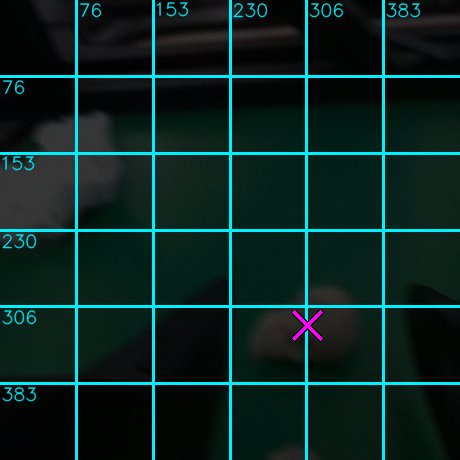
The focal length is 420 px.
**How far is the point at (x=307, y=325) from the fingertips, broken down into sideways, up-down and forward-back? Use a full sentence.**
To touch the point at (x=307, y=325), the robot must shift its gripper 0.1 inches left, 0.5 inches down and 0.4 inches forward.

